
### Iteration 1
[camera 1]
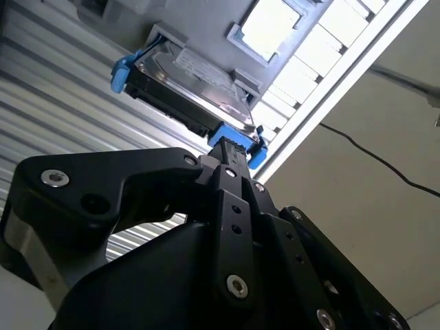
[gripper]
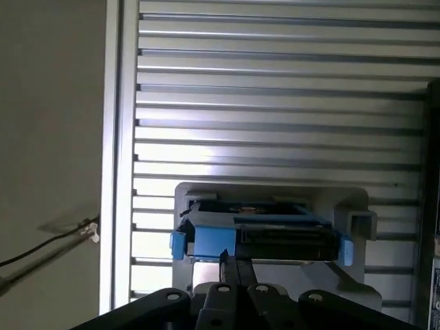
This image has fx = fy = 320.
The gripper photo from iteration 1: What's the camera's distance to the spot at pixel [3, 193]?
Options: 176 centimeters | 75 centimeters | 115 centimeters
115 centimeters

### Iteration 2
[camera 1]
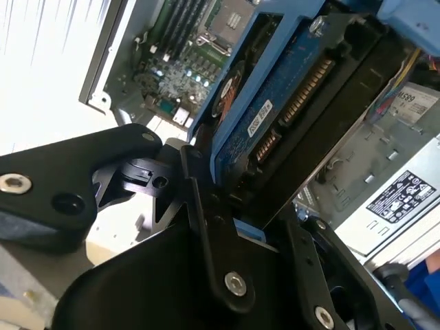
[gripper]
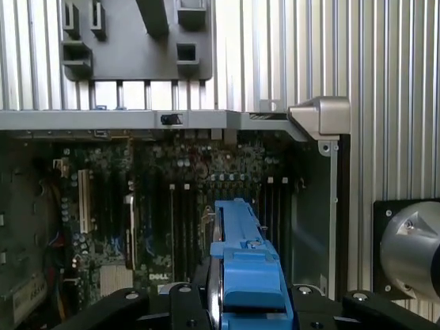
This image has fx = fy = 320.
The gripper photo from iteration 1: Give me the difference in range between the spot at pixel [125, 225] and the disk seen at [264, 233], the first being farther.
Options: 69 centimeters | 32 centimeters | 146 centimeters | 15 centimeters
15 centimeters
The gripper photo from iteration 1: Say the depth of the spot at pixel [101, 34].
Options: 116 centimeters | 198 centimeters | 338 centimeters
116 centimeters
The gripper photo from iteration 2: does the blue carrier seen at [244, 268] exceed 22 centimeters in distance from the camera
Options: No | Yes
No
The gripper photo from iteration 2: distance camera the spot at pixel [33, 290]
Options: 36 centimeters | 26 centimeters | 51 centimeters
36 centimeters
